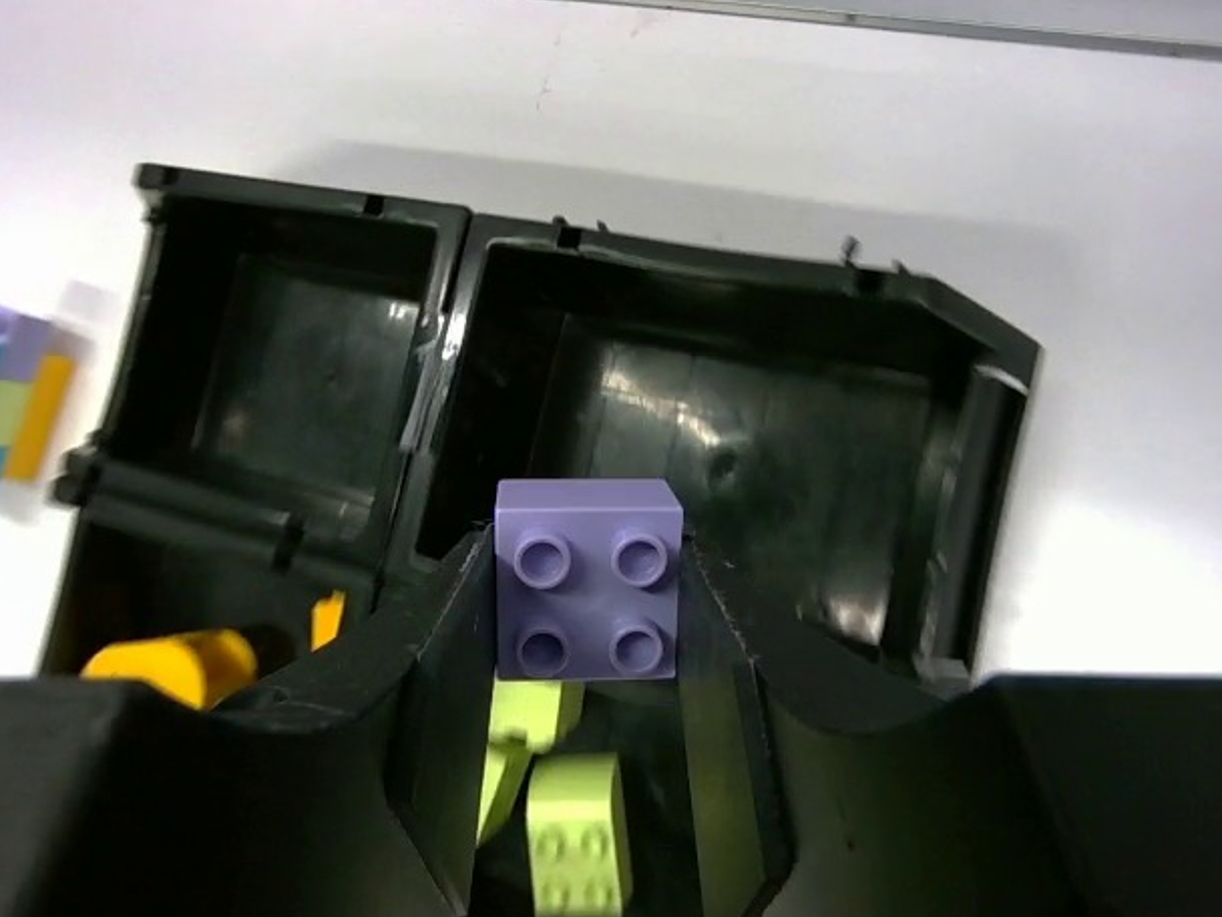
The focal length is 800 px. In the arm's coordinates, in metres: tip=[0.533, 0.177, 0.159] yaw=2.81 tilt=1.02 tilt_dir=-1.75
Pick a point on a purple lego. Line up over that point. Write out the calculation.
Purple lego: at (585, 545)
Spot straight below the gripper: (586, 552)
Gap right in the picture ≈ 0.004 m
Gap up in the picture ≈ 0.001 m
Picture right, in the arm's axes = (cos(yaw), sin(yaw)) = (cos(2.81), sin(2.81)) = (-0.946, 0.326)
Picture up, in the arm's axes = (-sin(yaw), cos(yaw)) = (-0.326, -0.946)
Move = gap right × picture right + gap up × picture up = 0.004 × (-0.946, 0.326) + 0.001 × (-0.326, -0.946) = (-0.004, 0.000) m
Target = tip + move = (0.533, 0.177) + (-0.004, 0.000) = (0.529, 0.177) m
Distance to move = √((-0.004)² + 0.000²) = 0.004 m
Lined up already (within 0.02 m)? 0.004 < 0.02, so yes
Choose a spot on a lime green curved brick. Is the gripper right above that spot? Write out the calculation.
Lime green curved brick: at (581, 875)
Spot straight below the gripper: (586, 552)
Gap right in the picture ≈ -0.039 m
Gap up in the picture ≈ -0.110 m
Picture right, in the arm's axes = (cos(yaw), sin(yaw)) = (cos(2.81), sin(2.81)) = (-0.946, 0.326)
Picture up, in the arm's axes = (-sin(yaw), cos(yaw)) = (-0.326, -0.946)
Move = gap right × picture right + gap up × picture up = -0.039 × (-0.946, 0.326) + (-0.110) × (-0.326, -0.946) = (0.073, 0.091) m
Target = tip + move = (0.533, 0.177) + (0.073, 0.091) = (0.606, 0.268) m
Distance to move = √(0.073² + 0.091²) = 0.117 m
Lined up (within 0.02 m)? 0.117 ≥ 0.02, so no
